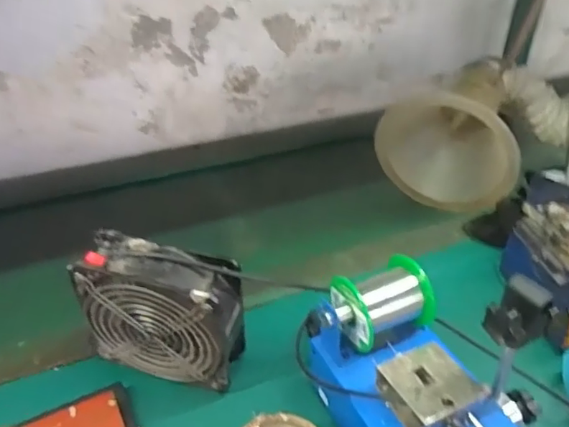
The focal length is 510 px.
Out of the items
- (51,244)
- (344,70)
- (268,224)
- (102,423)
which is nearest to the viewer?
(102,423)

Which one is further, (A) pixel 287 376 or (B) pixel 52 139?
(B) pixel 52 139

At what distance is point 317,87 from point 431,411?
738 mm

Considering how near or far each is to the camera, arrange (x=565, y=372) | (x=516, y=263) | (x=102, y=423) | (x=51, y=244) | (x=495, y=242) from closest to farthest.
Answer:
1. (x=102, y=423)
2. (x=565, y=372)
3. (x=516, y=263)
4. (x=495, y=242)
5. (x=51, y=244)

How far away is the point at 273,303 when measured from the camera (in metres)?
0.592

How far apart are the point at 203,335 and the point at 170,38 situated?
1.900 feet

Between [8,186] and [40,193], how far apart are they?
51 millimetres

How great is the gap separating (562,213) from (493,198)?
81 mm

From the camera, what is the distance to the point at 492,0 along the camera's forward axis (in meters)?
1.039

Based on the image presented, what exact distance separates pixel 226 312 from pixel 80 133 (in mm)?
600

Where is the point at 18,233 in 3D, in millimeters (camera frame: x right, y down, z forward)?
(-441, 34, 851)

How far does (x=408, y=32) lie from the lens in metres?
1.038

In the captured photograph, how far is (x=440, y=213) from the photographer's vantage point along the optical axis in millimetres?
740

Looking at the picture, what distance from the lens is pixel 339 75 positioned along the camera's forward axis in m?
1.025

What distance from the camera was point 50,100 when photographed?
879 millimetres

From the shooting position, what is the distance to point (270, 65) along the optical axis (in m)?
0.967

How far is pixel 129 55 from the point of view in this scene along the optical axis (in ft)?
2.786

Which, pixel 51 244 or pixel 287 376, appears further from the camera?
pixel 51 244

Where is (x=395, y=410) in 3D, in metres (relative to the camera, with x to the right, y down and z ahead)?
(0.095, 0.168, 0.437)

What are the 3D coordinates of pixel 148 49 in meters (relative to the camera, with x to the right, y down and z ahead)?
(-0.228, -0.275, 0.861)

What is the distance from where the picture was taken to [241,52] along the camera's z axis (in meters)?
0.925

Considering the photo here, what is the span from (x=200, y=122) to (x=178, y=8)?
0.215 metres

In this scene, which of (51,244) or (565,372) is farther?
(51,244)
